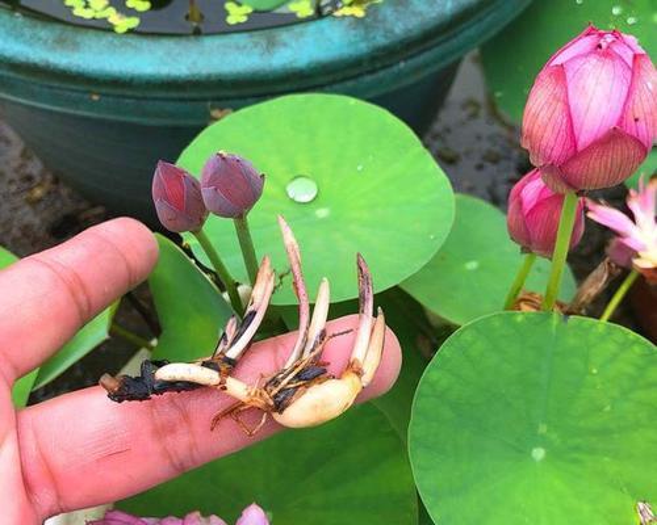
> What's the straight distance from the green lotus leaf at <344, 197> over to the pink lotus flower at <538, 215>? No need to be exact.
I'd say 6 centimetres.
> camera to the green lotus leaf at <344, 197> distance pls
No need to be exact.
34 centimetres or so.
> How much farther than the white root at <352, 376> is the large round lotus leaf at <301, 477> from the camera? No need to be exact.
That's about 5 centimetres.
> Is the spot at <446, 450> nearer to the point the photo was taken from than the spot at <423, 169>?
Yes
